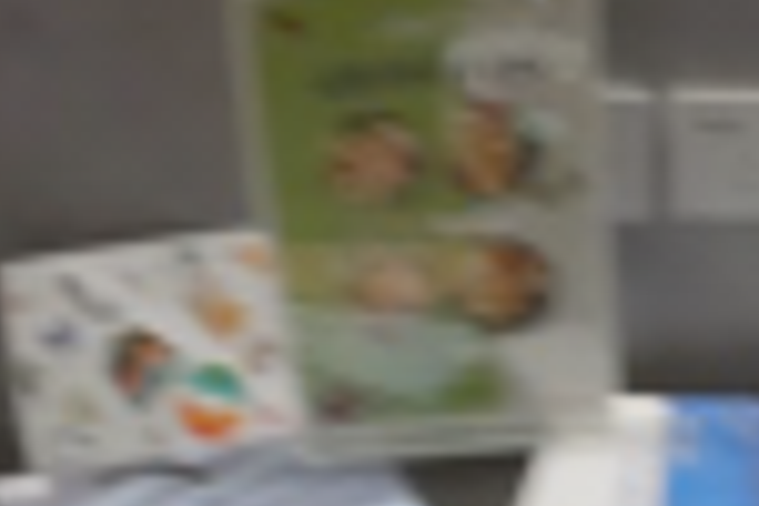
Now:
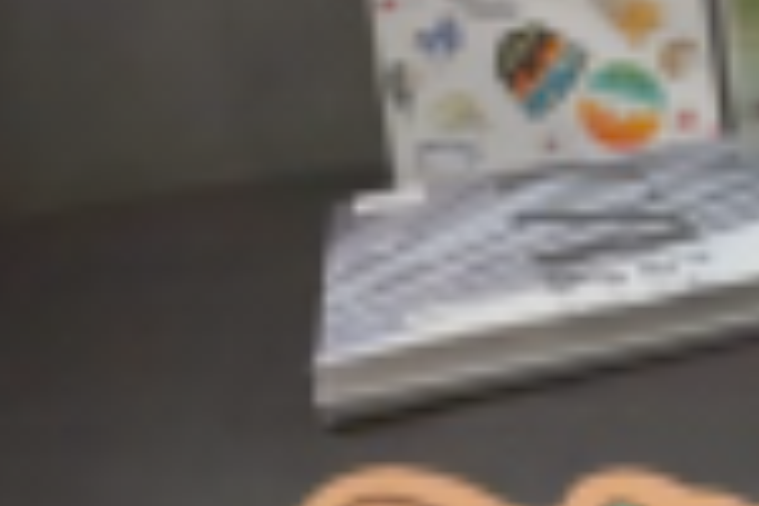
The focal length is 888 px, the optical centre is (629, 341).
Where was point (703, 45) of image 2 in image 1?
[283, 346]
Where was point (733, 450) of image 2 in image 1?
out of view
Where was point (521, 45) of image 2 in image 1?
[123, 348]
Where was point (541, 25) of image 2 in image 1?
[142, 328]
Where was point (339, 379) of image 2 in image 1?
out of view
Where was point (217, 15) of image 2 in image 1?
out of view
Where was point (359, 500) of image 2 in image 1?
out of view
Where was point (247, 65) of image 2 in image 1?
out of view
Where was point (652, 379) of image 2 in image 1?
out of view
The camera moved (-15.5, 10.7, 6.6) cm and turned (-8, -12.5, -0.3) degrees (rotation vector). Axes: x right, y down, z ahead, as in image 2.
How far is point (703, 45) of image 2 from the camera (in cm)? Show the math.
Same point in image 1: (283, 346)
Lens distortion: too large to triangulate
Depth by eye ≈ 54.7 cm
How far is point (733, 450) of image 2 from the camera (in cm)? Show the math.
Same point in image 1: out of view, so can't triangulate
Depth by eye ≈ 29.6 cm
